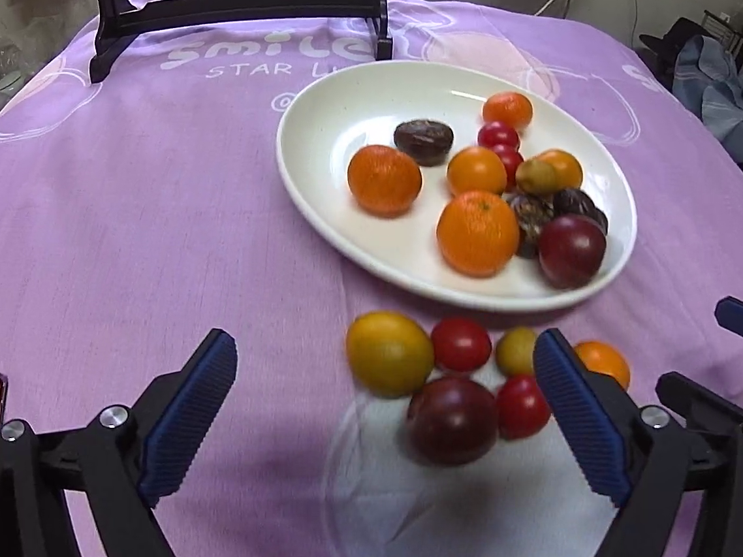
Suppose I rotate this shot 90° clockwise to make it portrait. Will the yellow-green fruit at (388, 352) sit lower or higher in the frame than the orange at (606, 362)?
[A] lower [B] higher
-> B
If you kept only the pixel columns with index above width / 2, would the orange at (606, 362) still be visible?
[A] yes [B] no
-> A
